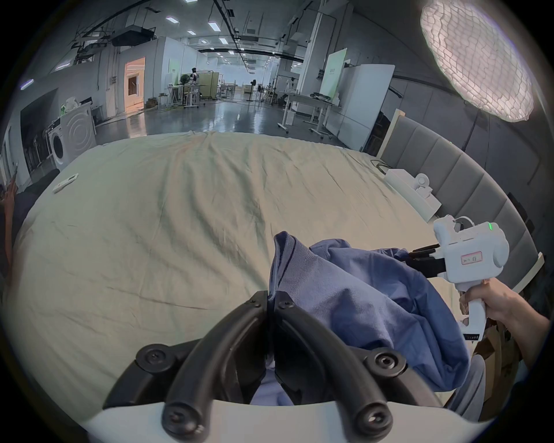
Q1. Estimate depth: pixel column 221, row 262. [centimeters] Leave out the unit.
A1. 23.4

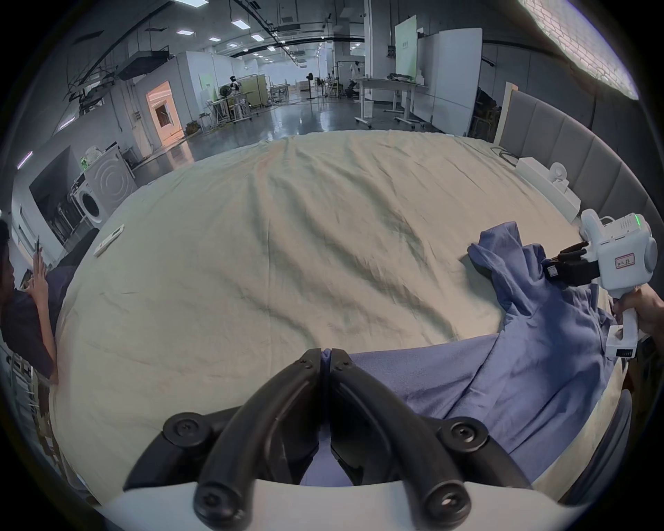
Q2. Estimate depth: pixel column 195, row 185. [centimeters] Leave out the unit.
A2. 42.7

